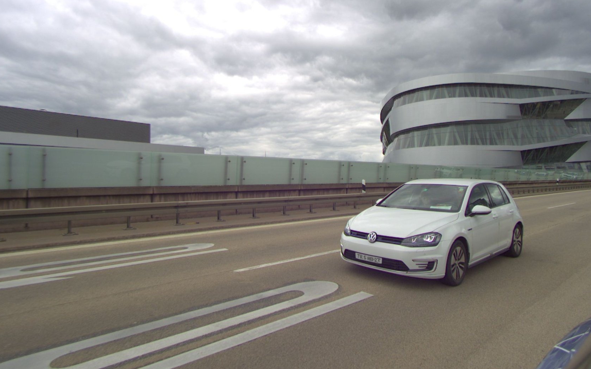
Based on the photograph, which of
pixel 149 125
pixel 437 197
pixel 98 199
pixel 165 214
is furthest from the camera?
pixel 149 125

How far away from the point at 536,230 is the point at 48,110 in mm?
71360

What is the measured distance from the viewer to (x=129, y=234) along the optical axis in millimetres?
8133

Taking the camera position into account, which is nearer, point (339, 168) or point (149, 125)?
point (339, 168)

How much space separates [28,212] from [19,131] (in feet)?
210

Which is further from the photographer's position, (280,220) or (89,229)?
(280,220)

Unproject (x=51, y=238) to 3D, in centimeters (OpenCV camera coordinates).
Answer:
(-523, 112, 739)

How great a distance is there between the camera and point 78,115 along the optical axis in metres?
62.9

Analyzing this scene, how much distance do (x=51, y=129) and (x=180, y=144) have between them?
22.1m

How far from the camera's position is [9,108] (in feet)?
181

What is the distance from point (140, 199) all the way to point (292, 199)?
492 cm

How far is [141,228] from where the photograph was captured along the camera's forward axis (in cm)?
892

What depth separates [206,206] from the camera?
10.1 meters

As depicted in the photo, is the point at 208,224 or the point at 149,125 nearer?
the point at 208,224

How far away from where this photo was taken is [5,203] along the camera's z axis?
8011mm

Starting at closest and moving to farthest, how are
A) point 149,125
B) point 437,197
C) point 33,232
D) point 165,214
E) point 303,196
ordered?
1. point 437,197
2. point 33,232
3. point 165,214
4. point 303,196
5. point 149,125

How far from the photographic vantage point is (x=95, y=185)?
30.6 feet

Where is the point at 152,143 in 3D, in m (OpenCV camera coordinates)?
(-27.26, -7.52, 65.82)

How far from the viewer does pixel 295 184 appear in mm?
13976

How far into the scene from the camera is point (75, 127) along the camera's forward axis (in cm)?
6258

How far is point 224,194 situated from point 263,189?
1675 millimetres

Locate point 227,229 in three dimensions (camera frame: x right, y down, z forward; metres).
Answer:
(-1.84, 1.16, 9.42)

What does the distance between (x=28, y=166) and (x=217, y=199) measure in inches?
185
